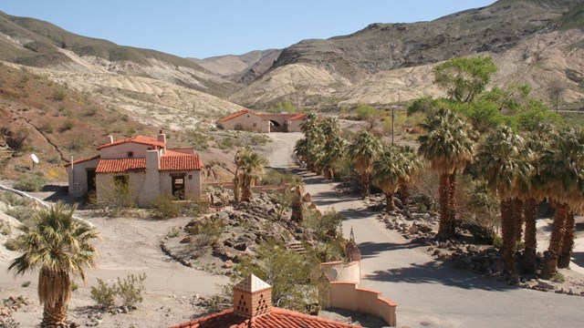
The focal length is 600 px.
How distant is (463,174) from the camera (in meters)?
39.0

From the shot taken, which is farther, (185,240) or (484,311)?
(185,240)

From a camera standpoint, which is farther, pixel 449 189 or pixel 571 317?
pixel 449 189

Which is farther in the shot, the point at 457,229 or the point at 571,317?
the point at 457,229

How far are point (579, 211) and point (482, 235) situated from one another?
7.40 metres

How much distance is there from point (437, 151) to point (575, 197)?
7371 millimetres

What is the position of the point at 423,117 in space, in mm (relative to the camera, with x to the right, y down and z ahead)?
(17514, -6242, 79125)

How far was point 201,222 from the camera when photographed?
28.8m

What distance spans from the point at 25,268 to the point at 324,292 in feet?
32.3

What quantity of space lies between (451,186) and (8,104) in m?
39.0

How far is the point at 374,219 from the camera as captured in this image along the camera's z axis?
127ft

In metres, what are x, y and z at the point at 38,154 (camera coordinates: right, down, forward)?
(-19.17, -0.73, 45.09)

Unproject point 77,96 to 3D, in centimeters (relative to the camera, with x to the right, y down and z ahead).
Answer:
(-2325, -735, 6444)

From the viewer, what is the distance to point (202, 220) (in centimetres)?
3003

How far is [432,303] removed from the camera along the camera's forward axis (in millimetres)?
23359

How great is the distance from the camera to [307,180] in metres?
54.3

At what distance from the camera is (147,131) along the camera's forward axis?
57906mm

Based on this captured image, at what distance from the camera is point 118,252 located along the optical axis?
25.6 meters

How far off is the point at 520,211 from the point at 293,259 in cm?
1383

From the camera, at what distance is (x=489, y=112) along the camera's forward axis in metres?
60.4

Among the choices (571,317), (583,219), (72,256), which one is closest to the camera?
(72,256)

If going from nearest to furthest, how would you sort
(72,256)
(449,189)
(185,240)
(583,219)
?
(72,256), (185,240), (449,189), (583,219)

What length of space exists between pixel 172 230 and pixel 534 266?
17.5 metres
